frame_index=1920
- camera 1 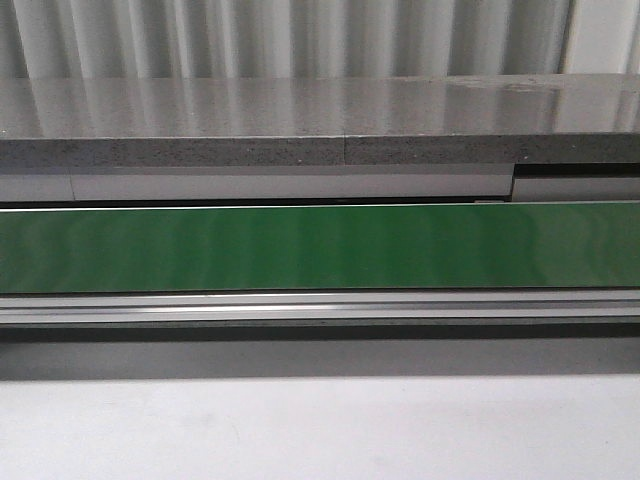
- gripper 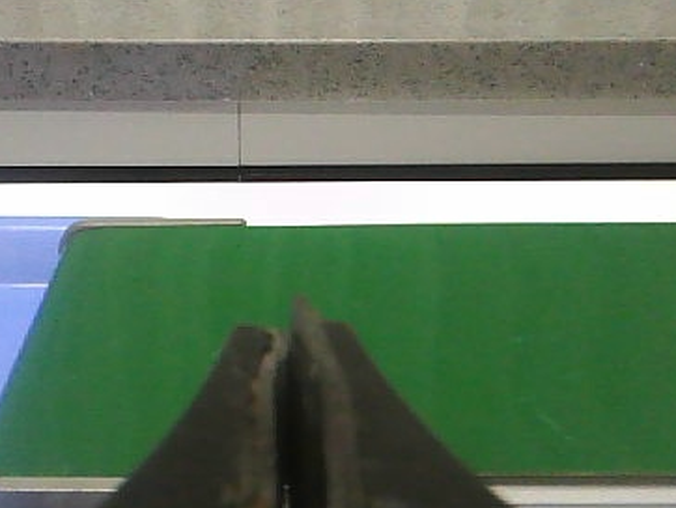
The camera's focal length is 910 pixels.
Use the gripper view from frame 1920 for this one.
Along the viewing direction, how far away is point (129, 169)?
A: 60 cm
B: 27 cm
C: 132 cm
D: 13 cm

A: 60 cm

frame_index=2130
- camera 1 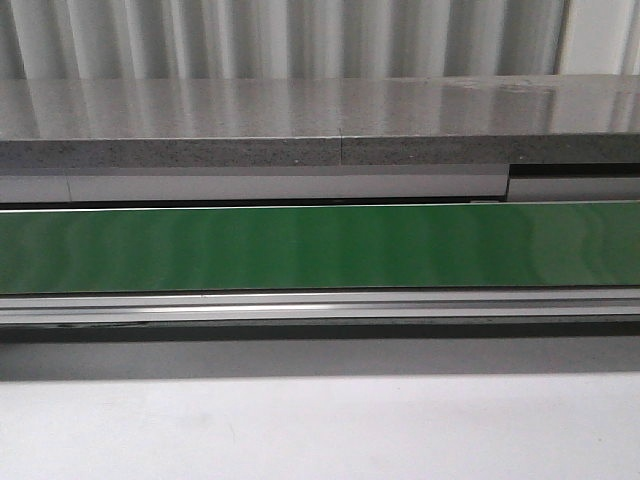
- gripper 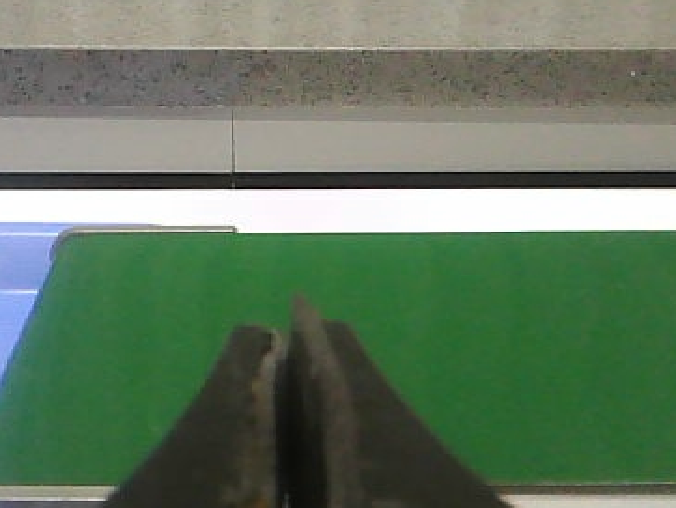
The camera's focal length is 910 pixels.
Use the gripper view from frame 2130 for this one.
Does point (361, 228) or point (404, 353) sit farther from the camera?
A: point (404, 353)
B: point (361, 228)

B: point (361, 228)

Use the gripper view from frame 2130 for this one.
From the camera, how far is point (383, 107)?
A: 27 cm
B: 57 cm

B: 57 cm

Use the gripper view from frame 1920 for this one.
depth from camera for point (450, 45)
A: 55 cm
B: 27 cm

A: 55 cm

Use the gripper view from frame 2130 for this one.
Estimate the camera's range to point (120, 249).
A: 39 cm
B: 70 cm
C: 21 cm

A: 39 cm

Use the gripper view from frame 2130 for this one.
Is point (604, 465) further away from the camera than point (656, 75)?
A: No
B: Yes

A: No

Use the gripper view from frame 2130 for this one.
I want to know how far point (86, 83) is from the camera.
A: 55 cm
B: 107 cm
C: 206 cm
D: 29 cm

A: 55 cm

